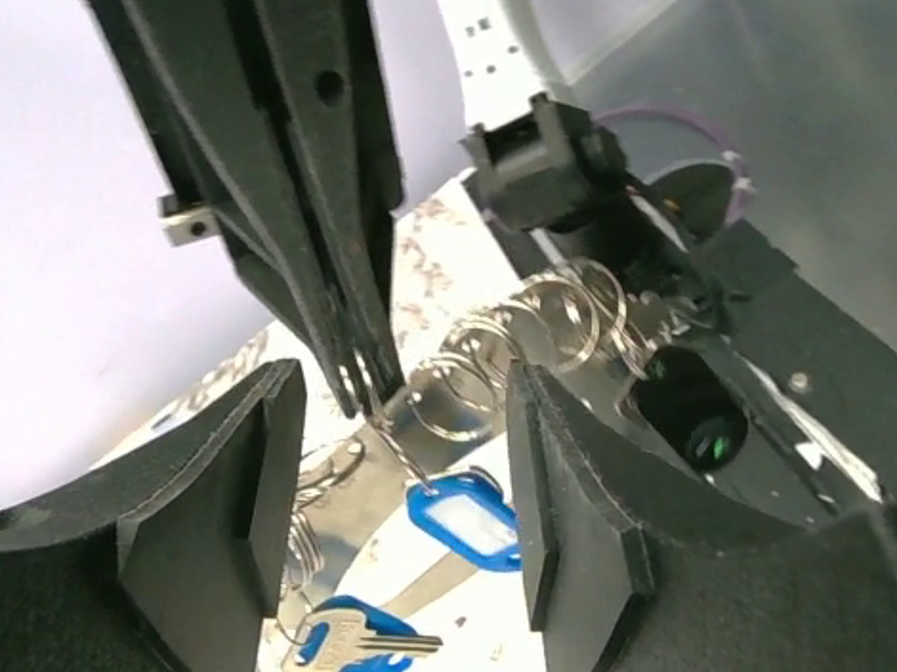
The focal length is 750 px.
Left of the end effector or right of it, where's the dangling blue key at (x=458, y=508)? Use a full sentence. Answer: The side of the gripper that the dangling blue key at (x=458, y=508) is on is the right.
What is the distance between the camera and the dangling blue key at (x=458, y=508)? I need it in centimetres. Use a full sentence. Answer: By my estimate, the dangling blue key at (x=458, y=508) is 18.0 centimeters from the camera.
